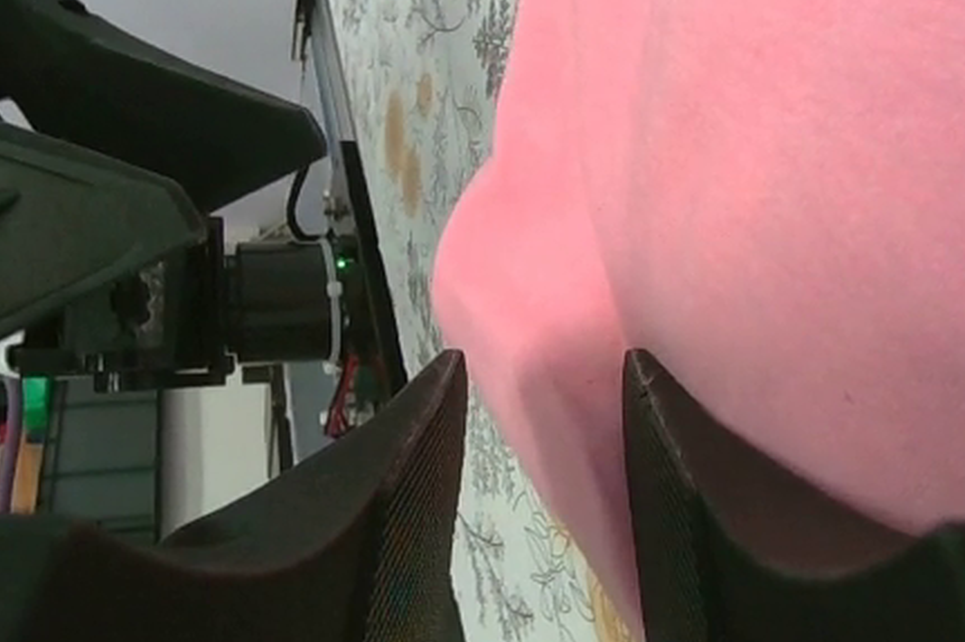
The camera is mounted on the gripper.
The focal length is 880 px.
distance left right from fingers to the pink cloth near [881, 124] (centimeters)? Answer in JSON. Use signs: + is right. -> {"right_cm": 4}
Checking: how far is the pink cloth from my camera right now (centimeters)? Answer in JSON. -> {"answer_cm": 9}
